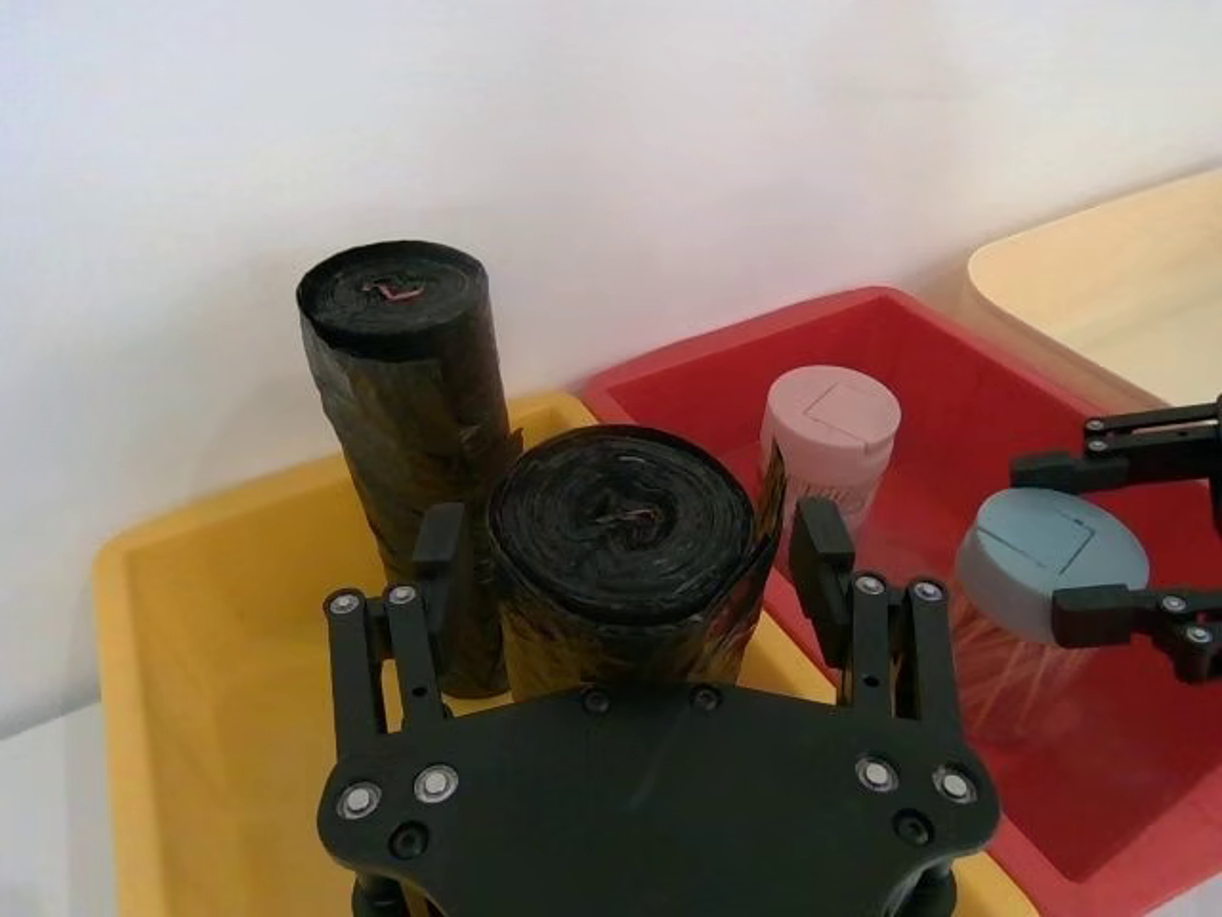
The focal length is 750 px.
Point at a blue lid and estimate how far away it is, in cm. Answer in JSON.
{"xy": [1037, 543], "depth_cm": 23.2}
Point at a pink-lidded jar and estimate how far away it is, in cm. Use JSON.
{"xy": [833, 419], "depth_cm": 28.5}
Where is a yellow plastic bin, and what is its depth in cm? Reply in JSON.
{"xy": [210, 593], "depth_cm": 27.8}
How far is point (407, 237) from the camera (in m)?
0.247
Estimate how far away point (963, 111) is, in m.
0.359
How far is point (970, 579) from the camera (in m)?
0.242
